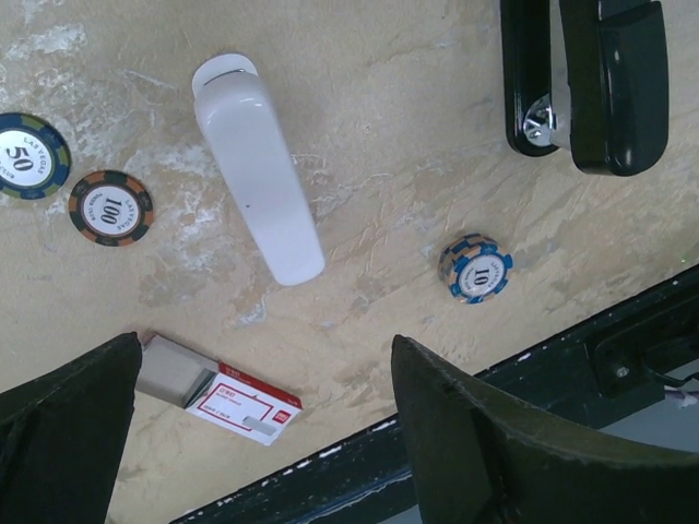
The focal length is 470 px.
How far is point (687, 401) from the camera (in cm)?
37.9
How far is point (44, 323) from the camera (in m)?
0.261
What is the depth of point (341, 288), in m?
0.283
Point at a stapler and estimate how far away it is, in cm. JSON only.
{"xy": [584, 46], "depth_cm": 18.1}
